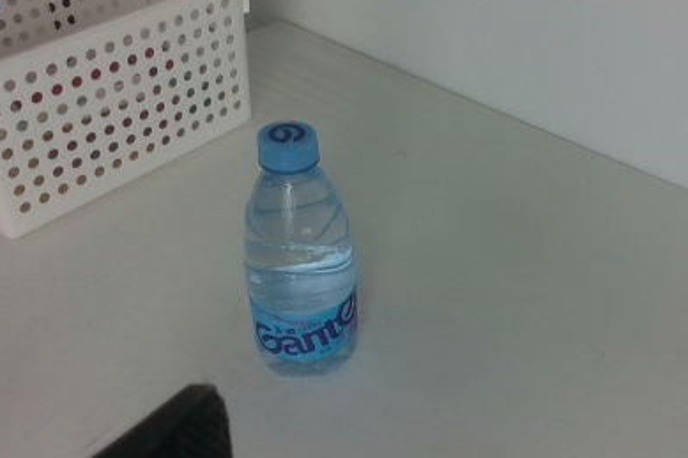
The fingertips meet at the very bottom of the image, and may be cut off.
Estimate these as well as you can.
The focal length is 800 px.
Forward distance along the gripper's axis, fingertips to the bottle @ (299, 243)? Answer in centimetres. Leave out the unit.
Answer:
30.1
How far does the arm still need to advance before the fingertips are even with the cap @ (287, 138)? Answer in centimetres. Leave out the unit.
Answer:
30.6
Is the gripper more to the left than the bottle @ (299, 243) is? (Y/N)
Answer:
N
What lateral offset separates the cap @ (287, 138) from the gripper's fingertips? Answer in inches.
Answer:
left by 3.3
